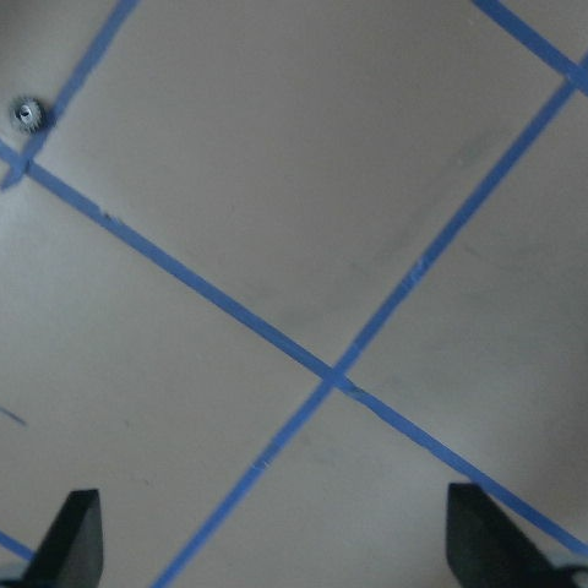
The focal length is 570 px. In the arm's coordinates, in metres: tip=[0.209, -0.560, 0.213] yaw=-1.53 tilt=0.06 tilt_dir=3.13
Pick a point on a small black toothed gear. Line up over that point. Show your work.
Small black toothed gear: at (27, 113)
Going straight down, the gripper lands at: (248, 331)
Offset right in the image ~ -0.133 m
Offset up in the image ~ 0.141 m
Image right, in the arm's axes = (cos(yaw), sin(yaw)) = (cos(-1.53), sin(-1.53)) = (0.041, -0.999)
Image up, in the arm's axes = (-sin(yaw), cos(yaw)) = (0.999, 0.041)
Move = offset right * image right + offset up * image up = -0.133 * (0.041, -0.999) + 0.141 * (0.999, 0.041) = (0.135, 0.139) m
New position = tip + move = (0.209, -0.560) + (0.135, 0.139) = (0.344, -0.421) m
Length of the move = sqrt(0.135**2 + 0.139**2) = 0.194 m
Lined up before moving (within 0.02 m)? 0.194 >= 0.02, so no
